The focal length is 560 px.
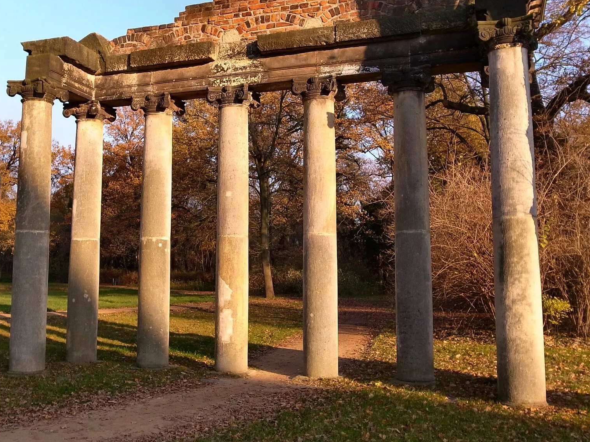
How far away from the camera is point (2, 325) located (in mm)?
17384

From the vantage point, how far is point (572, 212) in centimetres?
1474

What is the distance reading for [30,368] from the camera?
33.5 ft

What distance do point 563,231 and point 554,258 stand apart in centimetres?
78

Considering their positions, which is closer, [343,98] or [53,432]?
[53,432]

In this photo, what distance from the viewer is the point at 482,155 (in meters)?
21.0

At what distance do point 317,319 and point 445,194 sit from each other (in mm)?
7211

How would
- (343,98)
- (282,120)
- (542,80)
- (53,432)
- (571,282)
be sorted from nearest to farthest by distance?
(53,432)
(343,98)
(571,282)
(542,80)
(282,120)

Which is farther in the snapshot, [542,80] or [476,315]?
[542,80]

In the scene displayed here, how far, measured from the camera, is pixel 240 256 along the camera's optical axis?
1076 centimetres

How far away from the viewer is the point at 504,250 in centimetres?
878

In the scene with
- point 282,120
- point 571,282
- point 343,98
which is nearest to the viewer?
point 343,98

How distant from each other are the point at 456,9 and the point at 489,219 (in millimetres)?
6526

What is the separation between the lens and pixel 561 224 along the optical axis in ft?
48.3

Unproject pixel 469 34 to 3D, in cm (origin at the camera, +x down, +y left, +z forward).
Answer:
(-322, -300, 981)

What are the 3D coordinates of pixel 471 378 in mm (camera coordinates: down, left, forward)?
(2778, -3109, 10285)

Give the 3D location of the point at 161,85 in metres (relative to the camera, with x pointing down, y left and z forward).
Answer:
(-2.82, 2.78, 11.50)

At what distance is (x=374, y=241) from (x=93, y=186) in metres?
25.6

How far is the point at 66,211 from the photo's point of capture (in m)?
37.3

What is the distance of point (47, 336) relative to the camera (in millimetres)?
15676

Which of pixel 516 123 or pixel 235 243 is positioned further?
pixel 235 243

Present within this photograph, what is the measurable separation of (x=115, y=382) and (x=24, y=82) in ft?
19.7

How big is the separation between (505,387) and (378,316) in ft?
48.5
